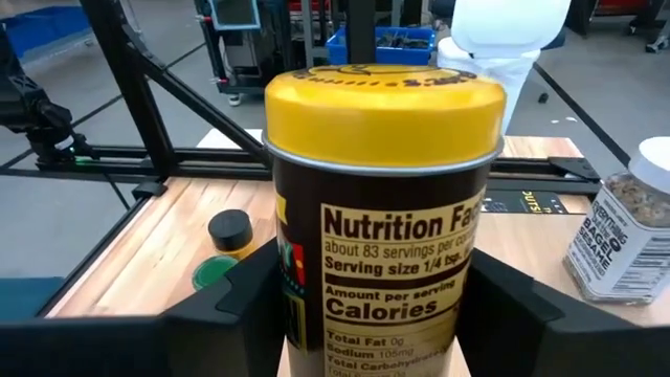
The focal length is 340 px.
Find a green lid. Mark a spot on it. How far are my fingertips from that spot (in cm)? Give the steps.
Where the fingertips would meet: at (369, 249), depth ≈ 10.9 cm
Green lid: at (217, 265), depth ≈ 32.6 cm
Forward = object depth − fingertip depth = 32.6 − 10.9 = 21.7 cm
Right of the fingertips ≈ -12.5 cm
Down from the fingertips ≈ 5.3 cm
Distance = √(forward² + right² + down²) = √(21.7² + (-12.5)² + 5.3²) = 25.6 cm
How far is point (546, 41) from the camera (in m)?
1.41
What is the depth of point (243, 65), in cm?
264.6
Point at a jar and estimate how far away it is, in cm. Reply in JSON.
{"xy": [618, 260], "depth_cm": 20.3}
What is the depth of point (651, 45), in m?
3.12
